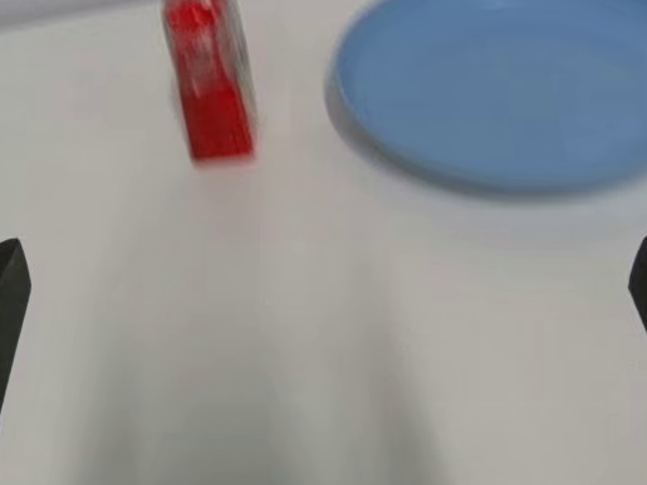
Prompt: Is the distance from the camera to point column 586, row 297 smaller than the distance from the camera to the milk carton at column 211, row 64?
Response: Yep.

Prompt: Need the farther of point column 489, row 451 and point column 58, row 236 from the camera.
Response: Point column 58, row 236.

Prompt: how far away is point column 214, row 429 from the camera in this shot
Response: 305mm.

